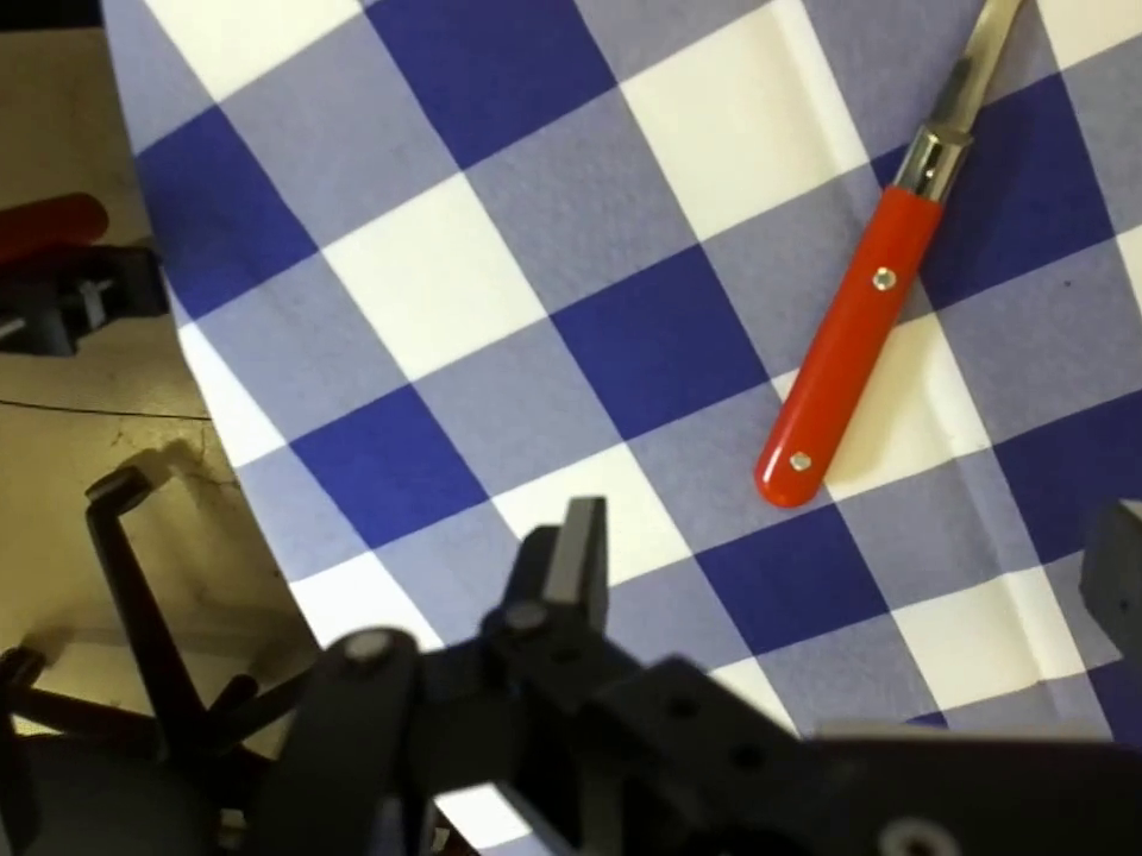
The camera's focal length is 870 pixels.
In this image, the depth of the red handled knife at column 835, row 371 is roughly 21.9 cm.
